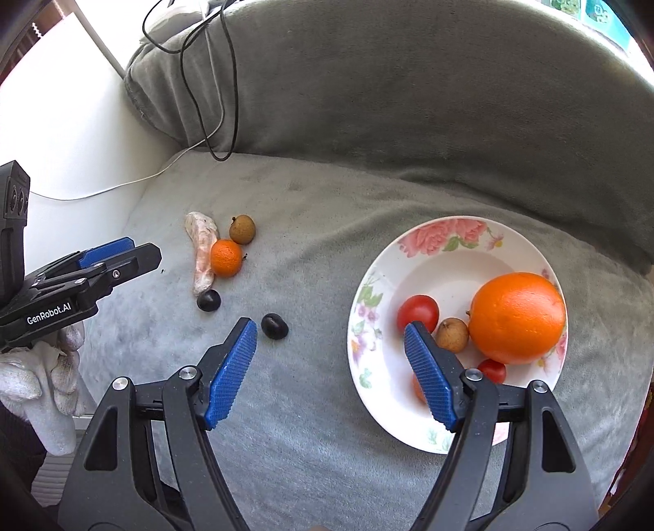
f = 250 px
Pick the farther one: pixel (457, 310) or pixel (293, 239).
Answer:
It would be pixel (293, 239).
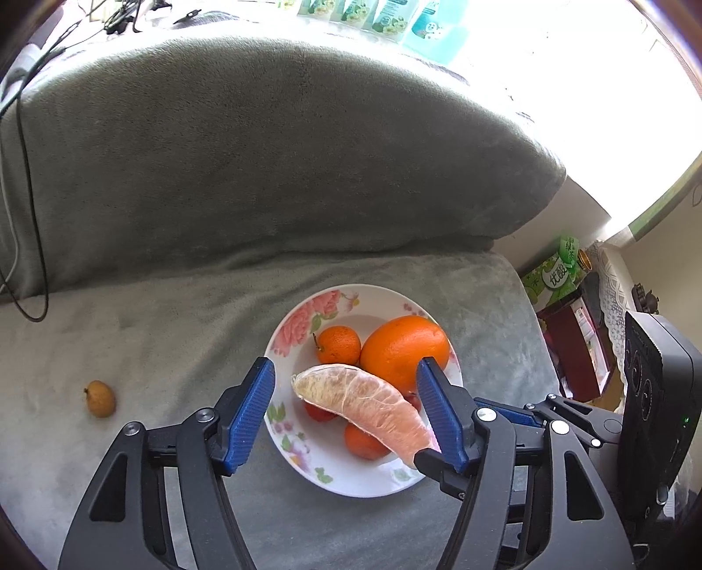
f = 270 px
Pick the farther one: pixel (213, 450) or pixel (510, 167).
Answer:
It would be pixel (510, 167).
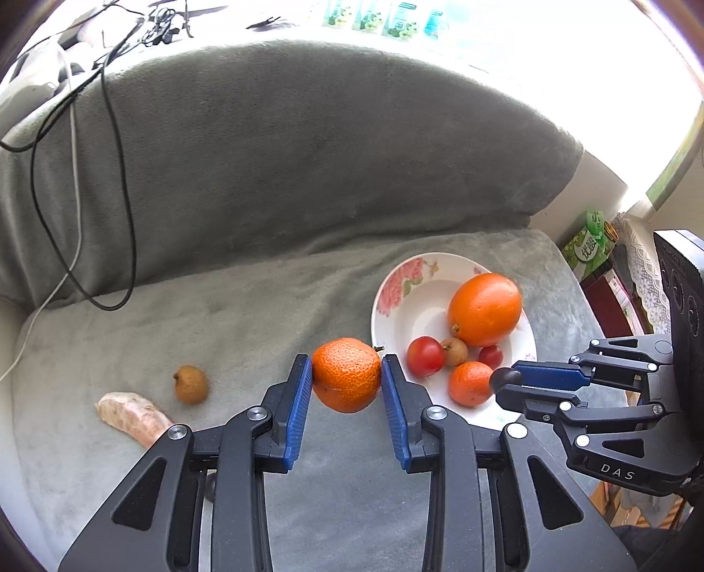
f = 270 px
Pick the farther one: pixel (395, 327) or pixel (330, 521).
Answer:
It would be pixel (395, 327).
